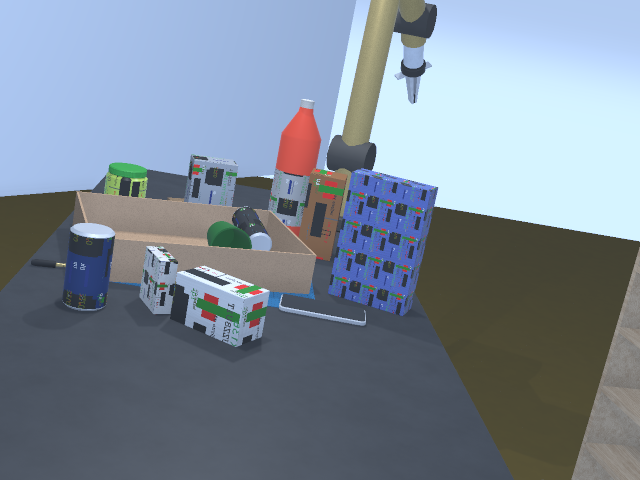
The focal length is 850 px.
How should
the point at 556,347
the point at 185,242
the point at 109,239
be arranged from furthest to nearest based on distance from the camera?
the point at 556,347 → the point at 185,242 → the point at 109,239

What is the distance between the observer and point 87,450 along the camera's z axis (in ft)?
2.997

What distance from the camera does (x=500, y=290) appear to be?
4426 mm

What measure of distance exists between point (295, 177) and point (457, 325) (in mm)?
2096

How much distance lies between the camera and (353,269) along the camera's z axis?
155.5 cm

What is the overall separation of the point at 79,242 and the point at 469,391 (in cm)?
209.1

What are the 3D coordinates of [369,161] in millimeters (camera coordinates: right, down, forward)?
(119, -189, 2043)

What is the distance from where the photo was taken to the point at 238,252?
58.52 inches

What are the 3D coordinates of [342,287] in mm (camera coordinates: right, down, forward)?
(42, 88, 1569)

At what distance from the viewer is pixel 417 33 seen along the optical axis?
7.221ft

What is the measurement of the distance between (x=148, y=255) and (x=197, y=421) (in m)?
0.403

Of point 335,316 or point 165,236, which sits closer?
point 335,316

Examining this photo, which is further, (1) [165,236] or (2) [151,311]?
(1) [165,236]

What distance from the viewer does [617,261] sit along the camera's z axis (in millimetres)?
5635

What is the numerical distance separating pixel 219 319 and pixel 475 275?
3.499m

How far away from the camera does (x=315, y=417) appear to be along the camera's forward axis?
1.088 meters

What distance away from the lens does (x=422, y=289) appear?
4.181 metres
